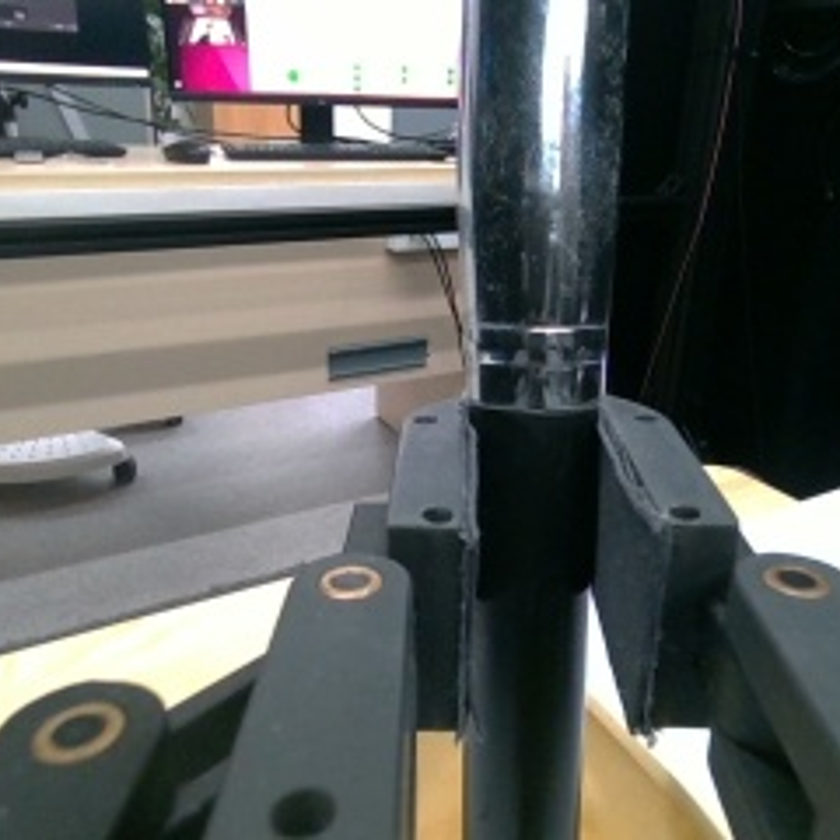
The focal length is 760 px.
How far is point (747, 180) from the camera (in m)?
1.278
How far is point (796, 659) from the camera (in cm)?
6.0
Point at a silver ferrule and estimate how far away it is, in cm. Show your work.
Pixel: (540, 75)
Opposite edges: (461, 199), (614, 206)
Span in pixels = sqrt((614 - 461)^2 + (206 - 199)^2) = 153 px
Actual span ≈ 1.9 cm
Depth = focal length * actual span / span in pixels = 760 * 1.9 / 153 = 9.4 cm
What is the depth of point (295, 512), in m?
1.694
